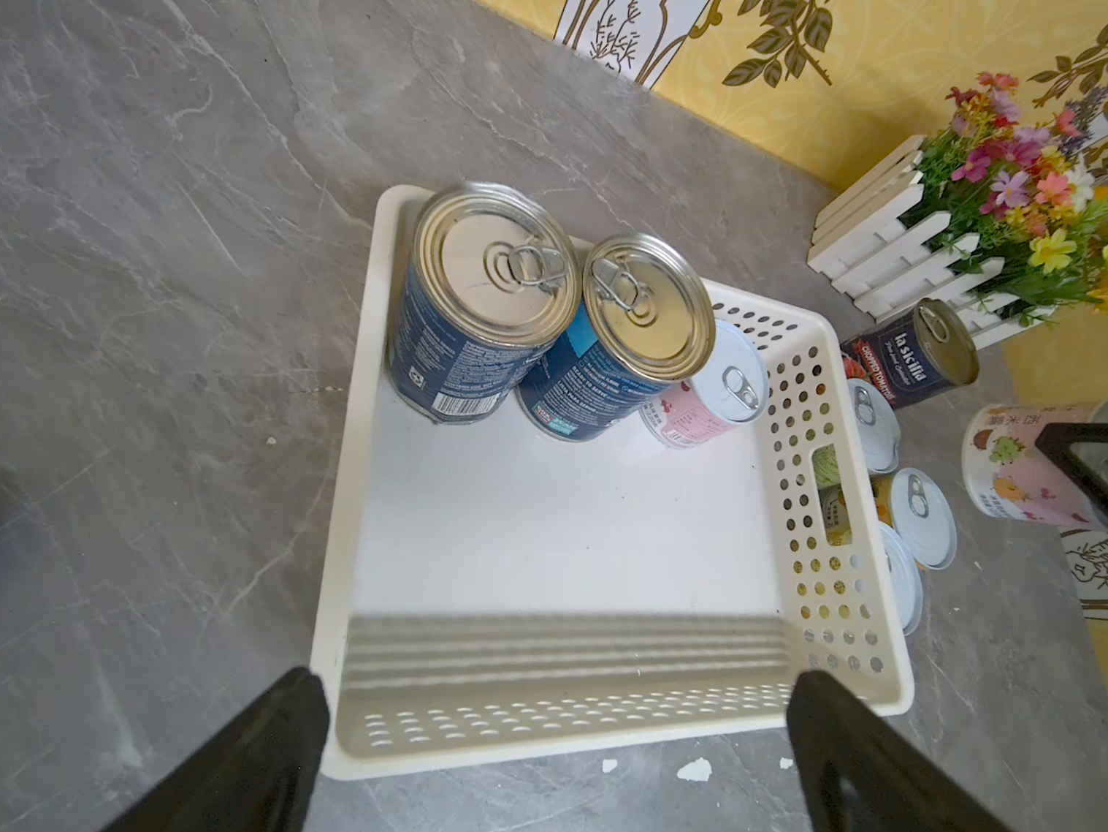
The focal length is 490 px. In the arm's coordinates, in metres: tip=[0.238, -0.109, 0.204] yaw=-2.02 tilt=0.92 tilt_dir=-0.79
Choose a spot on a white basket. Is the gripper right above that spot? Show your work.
White basket: pixel (567, 595)
Going straight down, the gripper lands at: (401, 651)
Offset right in the picture ≈ 0.101 m
Offset up in the picture ≈ 0.029 m
Picture right, in the arm's axes = (cos(yaw), sin(yaw)) = (cos(-2.02), sin(-2.02)) = (-0.434, -0.901)
Picture up, in the arm's axes = (-sin(yaw), cos(yaw)) = (0.901, -0.434)
Move = offset right * picture right + offset up * picture up = 0.101 * (-0.434, -0.901) + 0.029 * (0.901, -0.434) = (-0.018, -0.104) m
New position = tip + move = (0.238, -0.109) + (-0.018, -0.104) = (0.220, -0.213) m
Distance to move = sqrt((-0.018)^2 + (-0.104)^2) = 0.106 m
Lined up (within 0.02 m)? 0.106 >= 0.02, so no
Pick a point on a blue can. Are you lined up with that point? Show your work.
Blue can: pixel (640, 336)
Going straight down, the gripper lands at: (401, 651)
Offset right in the picture ≈ 0.093 m
Offset up in the picture ≈ 0.147 m
Picture right, in the arm's axes = (cos(yaw), sin(yaw)) = (cos(-2.02), sin(-2.02)) = (-0.434, -0.901)
Picture up, in the arm's axes = (-sin(yaw), cos(yaw)) = (0.901, -0.434)
Move = offset right * picture right + offset up * picture up = 0.093 * (-0.434, -0.901) + 0.147 * (0.901, -0.434) = (0.092, -0.148) m
New position = tip + move = (0.238, -0.109) + (0.092, -0.148) = (0.330, -0.257) m
Distance to move = sqrt(0.092^2 + (-0.148)^2) = 0.174 m
Lined up (within 0.02 m)? 0.174 >= 0.02, so no
